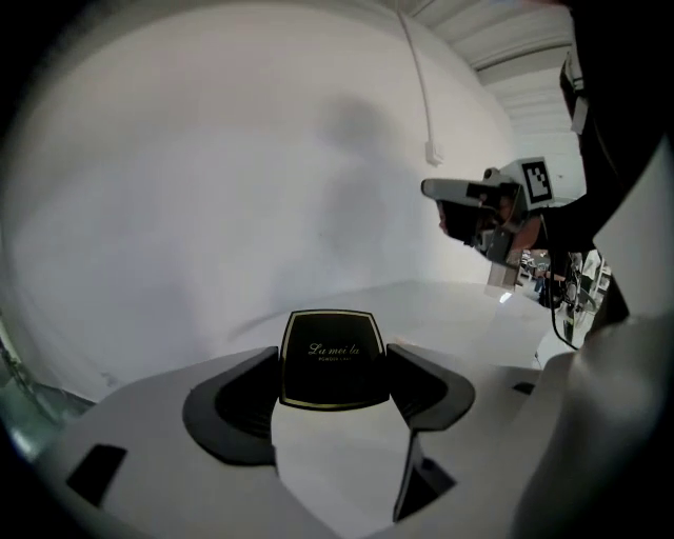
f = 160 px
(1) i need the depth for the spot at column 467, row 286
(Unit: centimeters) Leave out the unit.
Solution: 60.7
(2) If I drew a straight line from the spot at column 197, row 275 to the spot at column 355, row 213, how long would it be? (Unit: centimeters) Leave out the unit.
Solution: 52.8
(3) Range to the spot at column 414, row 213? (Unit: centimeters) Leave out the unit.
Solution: 58.6
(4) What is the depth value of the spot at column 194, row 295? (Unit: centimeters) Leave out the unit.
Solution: 39.0
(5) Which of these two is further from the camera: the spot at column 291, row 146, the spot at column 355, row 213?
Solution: spot at column 355, row 213
